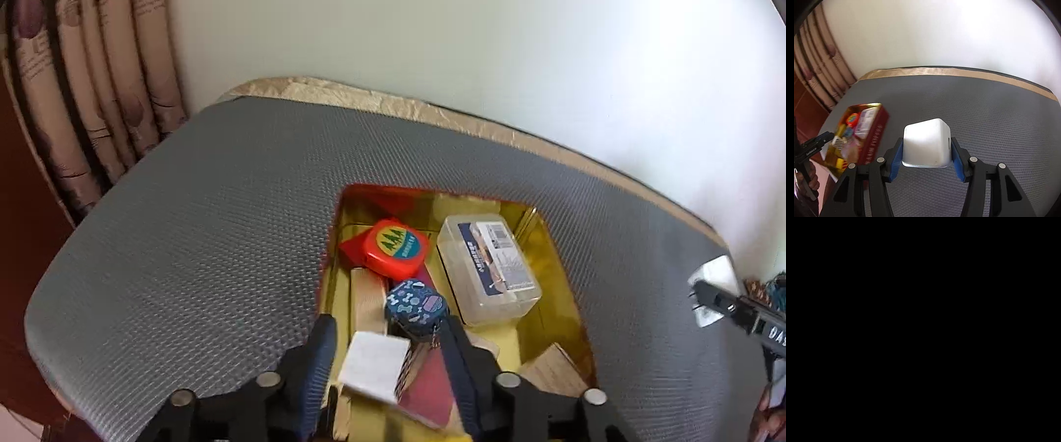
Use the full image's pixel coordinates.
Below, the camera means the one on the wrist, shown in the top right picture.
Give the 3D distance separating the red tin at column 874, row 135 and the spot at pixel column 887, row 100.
14.5 cm.
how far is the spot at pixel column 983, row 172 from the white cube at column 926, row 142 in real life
5.8 cm.
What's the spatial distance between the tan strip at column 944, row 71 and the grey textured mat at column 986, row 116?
23.4 cm.
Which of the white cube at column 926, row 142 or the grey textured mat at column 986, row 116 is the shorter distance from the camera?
The white cube.
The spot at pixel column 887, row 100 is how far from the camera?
32.2 cm.
